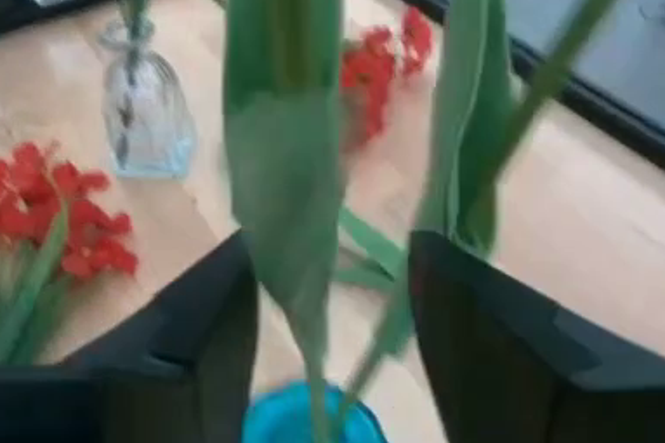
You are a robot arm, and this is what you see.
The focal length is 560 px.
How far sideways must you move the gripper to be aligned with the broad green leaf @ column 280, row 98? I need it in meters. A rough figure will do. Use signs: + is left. 0.01
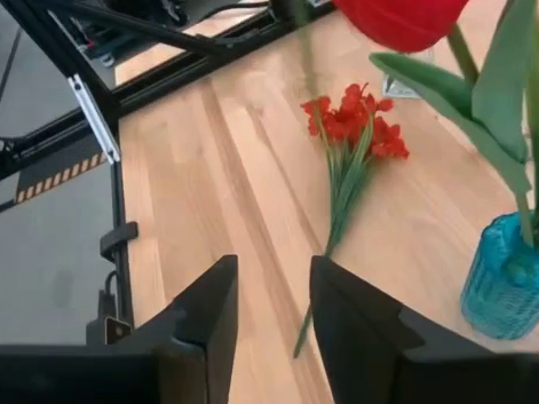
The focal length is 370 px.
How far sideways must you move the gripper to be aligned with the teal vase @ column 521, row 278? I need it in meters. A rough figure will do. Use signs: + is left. -0.15
